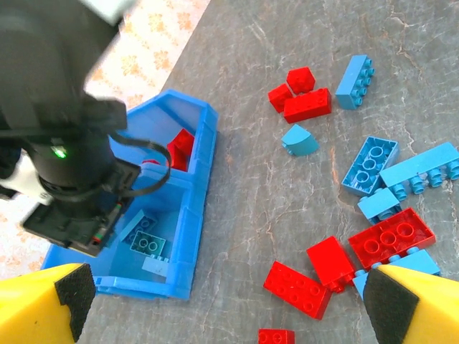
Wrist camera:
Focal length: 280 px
[request] If y increases upward from the bottom of the image, is the y of the blue brick seen at (378, 154) minus the y of the small red lego seen at (297, 289) positive or negative?
[reply] positive
[request] If you scatter-plot the objects' pixel coordinates on matplotlib's default y-up axes without inverting them, which of the small red lego seen at (297, 289) or the blue brick seen at (378, 154) is plotted lower?
[reply] the blue brick
[request] To widen the gap between the blue brick seen at (378, 154) and the small red lego seen at (297, 289) by nudging only the small red lego seen at (297, 289), which side of the small red lego seen at (297, 289) do you touch, left or right, in the camera's view?
[reply] right
